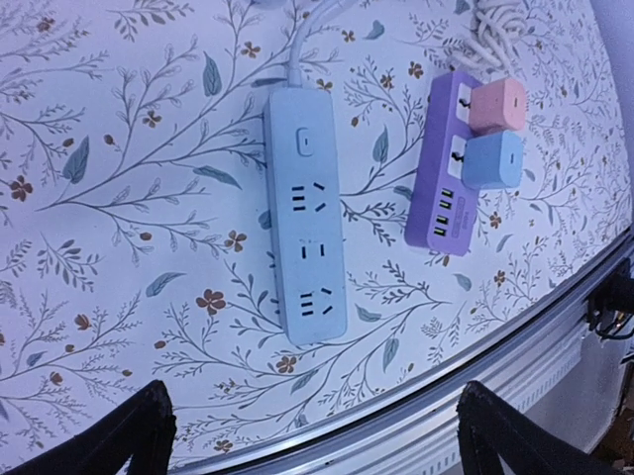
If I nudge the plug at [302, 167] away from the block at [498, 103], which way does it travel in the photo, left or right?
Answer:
left
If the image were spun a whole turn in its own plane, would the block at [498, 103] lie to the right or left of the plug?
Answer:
right
